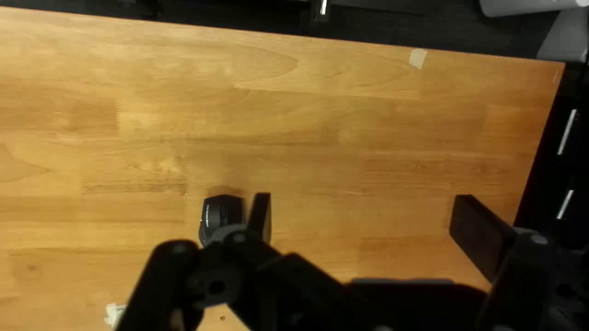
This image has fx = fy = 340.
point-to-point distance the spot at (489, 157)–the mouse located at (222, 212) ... 43.9 cm
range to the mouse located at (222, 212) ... 47.2 cm
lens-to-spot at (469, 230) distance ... 14.5 cm
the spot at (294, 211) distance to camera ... 52.0 cm
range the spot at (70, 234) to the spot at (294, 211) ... 31.5 cm
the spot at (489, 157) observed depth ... 55.8 cm
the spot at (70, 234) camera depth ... 46.6 cm
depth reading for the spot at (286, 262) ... 9.4 cm
